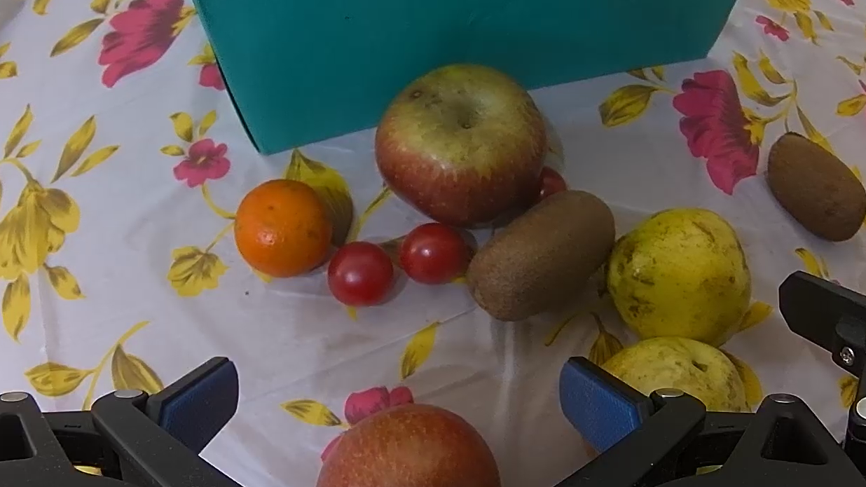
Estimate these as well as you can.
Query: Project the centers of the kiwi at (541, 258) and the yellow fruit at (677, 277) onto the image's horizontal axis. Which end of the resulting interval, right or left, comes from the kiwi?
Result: Left.
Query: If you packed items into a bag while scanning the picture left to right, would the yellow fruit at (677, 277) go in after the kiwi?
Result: Yes.
